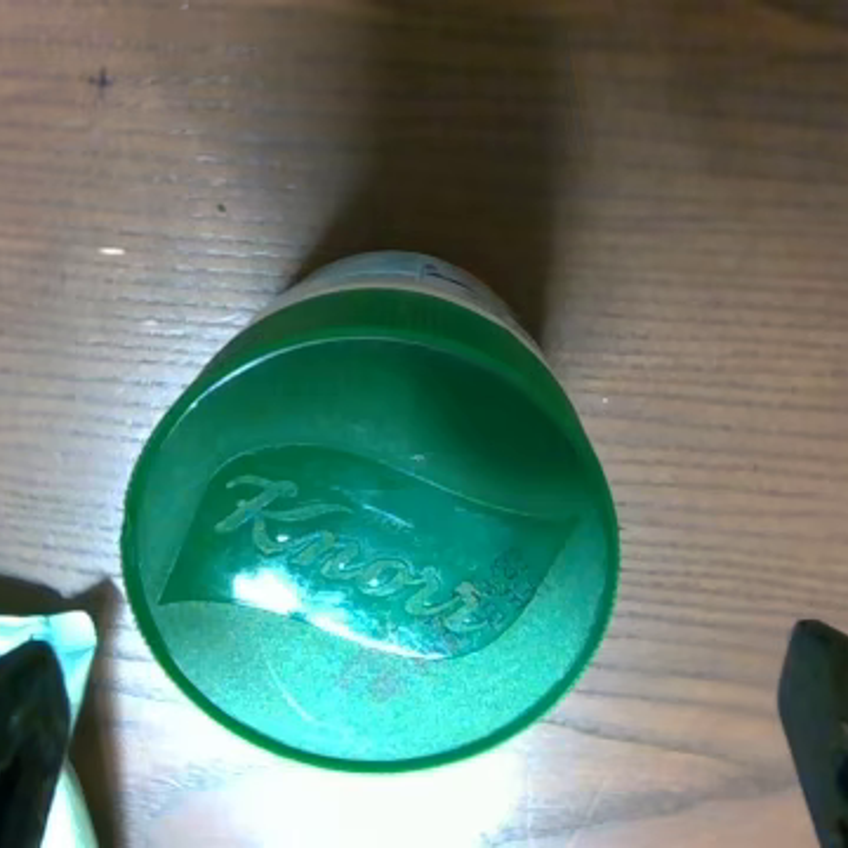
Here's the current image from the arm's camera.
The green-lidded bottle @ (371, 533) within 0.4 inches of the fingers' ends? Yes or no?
no
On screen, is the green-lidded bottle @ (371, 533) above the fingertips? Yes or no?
yes
